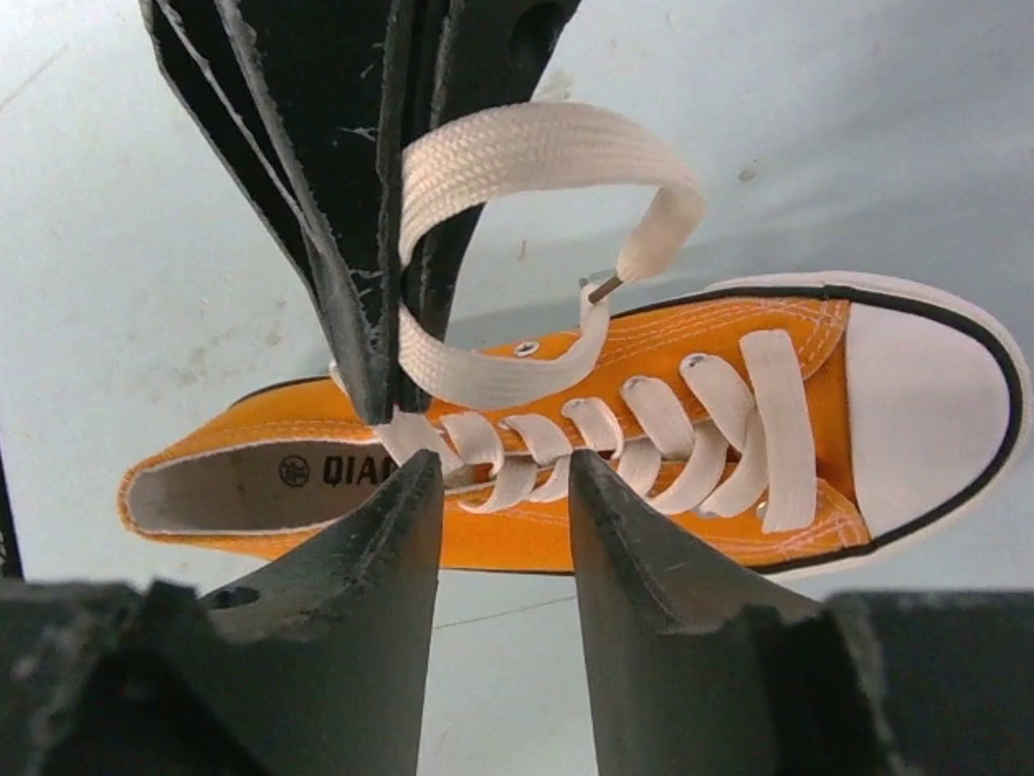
depth of the white toe cap at column 929, row 387
Round it. ~18 cm
The white toe cap at column 929, row 387: how wide? Round it. ~4 cm
How far off is the shoe at column 803, row 405 from whoever took this picture? Round it. ~17 cm
